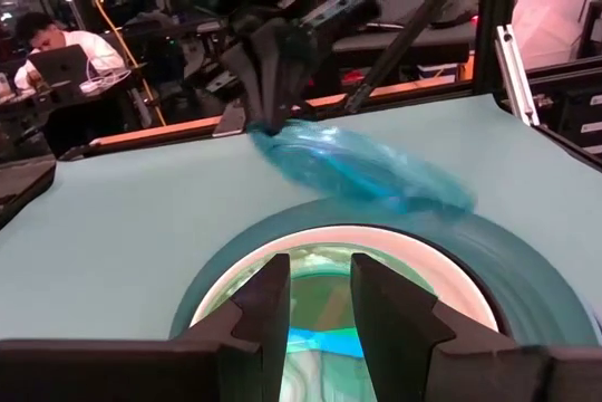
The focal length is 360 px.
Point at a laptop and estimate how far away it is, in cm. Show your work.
Position in the image: (60, 63)
Edge pixels: (39, 73), (87, 62)
Span in pixels = sqrt((87 - 39)^2 + (73 - 62)^2) = 49 px
True span: about 28.3 cm
Depth = focal length * true span / span in pixels = 360 * 28.3 / 49 = 207.9 cm
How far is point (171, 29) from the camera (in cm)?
290.0
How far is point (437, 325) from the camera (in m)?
0.06
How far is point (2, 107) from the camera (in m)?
1.78
